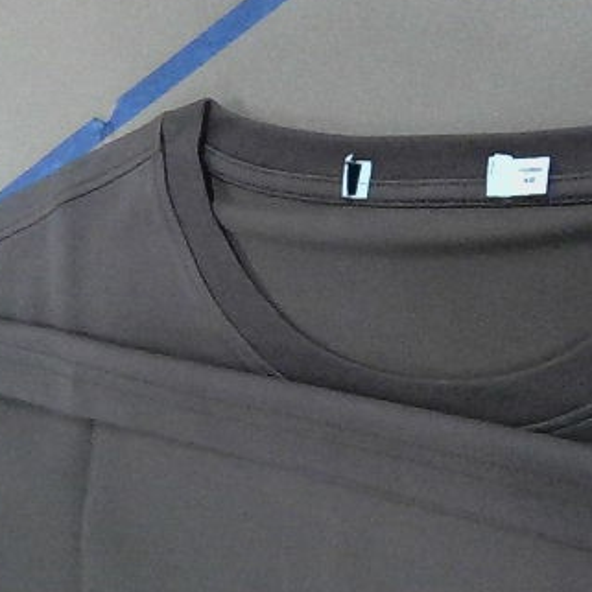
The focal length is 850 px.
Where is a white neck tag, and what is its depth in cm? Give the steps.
Position in the image: (513, 176)
Endpoints: (487, 175), (546, 175)
Span in pixels = 546 − 487 = 59 px
Actual span ≈ 1.8 cm
Depth = focal length × actual span / span in pixels = 850 × 1.8 / 59 = 25.9 cm
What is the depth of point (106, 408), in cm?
33.2
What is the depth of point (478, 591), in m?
0.278
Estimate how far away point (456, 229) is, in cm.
27.8
